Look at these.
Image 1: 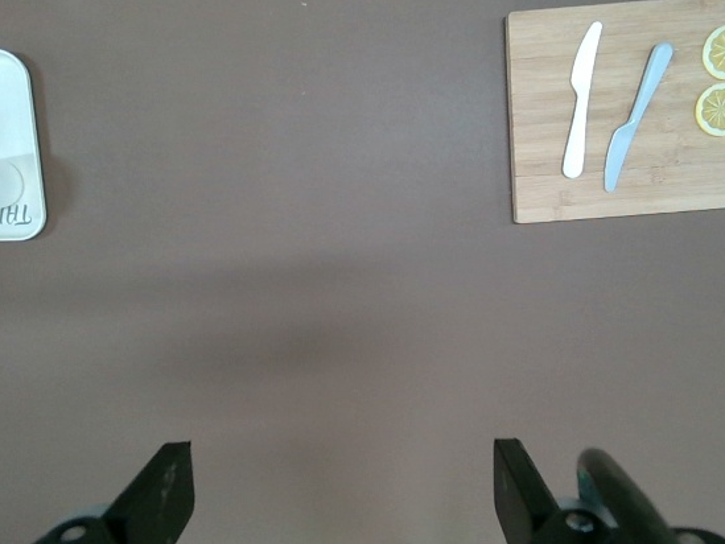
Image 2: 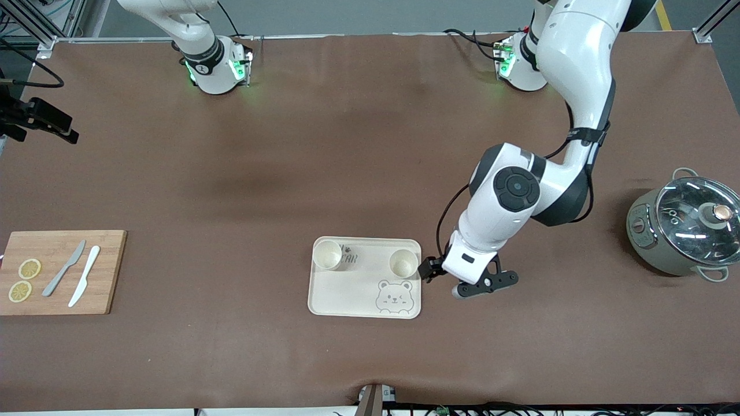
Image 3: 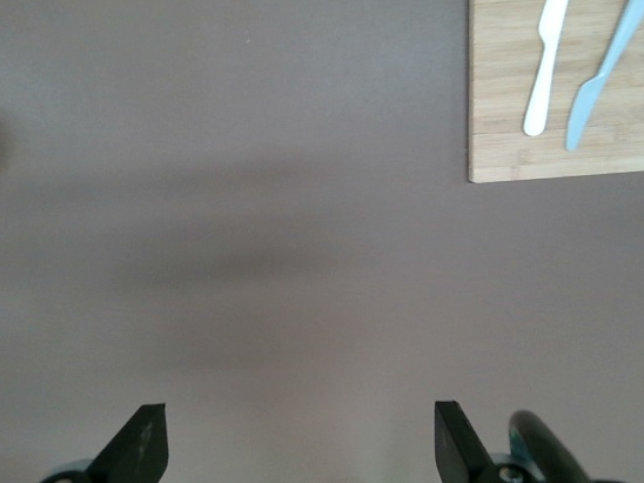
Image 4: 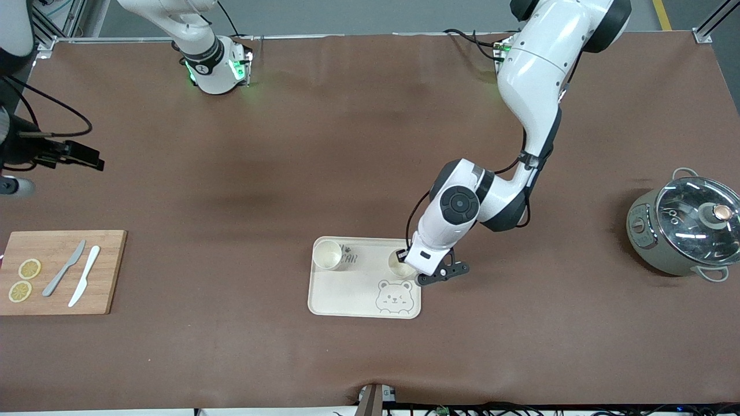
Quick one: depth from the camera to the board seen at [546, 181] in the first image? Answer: roughly 58.9 cm
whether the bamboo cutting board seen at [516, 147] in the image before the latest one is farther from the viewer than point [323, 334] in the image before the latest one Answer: no
